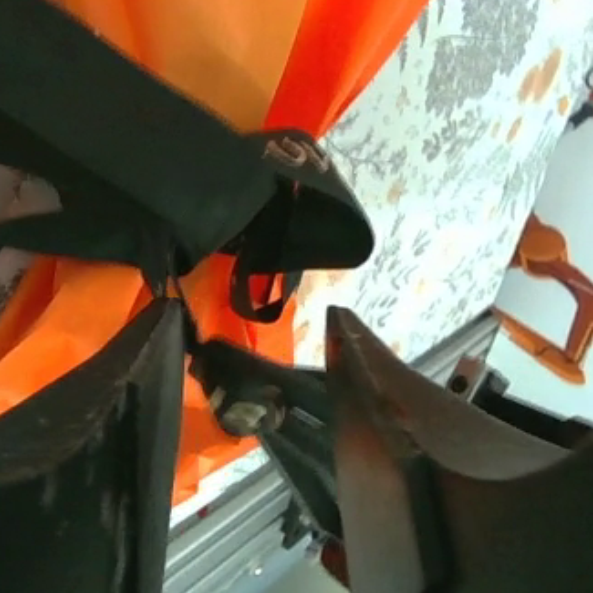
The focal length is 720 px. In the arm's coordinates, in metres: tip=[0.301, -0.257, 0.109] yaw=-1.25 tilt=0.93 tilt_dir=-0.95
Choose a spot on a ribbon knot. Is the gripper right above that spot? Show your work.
Ribbon knot: at (218, 179)
Going straight down, the gripper lands at: (148, 259)
Offset right in the picture: about 0.013 m
Offset up in the picture: about 0.019 m
Picture right, in the arm's axes = (cos(yaw), sin(yaw)) = (cos(-1.25), sin(-1.25)) = (0.315, -0.949)
Picture up, in the arm's axes = (-sin(yaw), cos(yaw)) = (0.949, 0.315)
Move = offset right * picture right + offset up * picture up = 0.013 * (0.315, -0.949) + 0.019 * (0.949, 0.315) = (0.022, -0.006) m
New position = tip + move = (0.301, -0.257) + (0.022, -0.006) = (0.323, -0.263) m
Length of the move = sqrt(0.022^2 + (-0.006)^2) = 0.023 m
Lined up (within 0.02 m)? 0.023 >= 0.02, so no
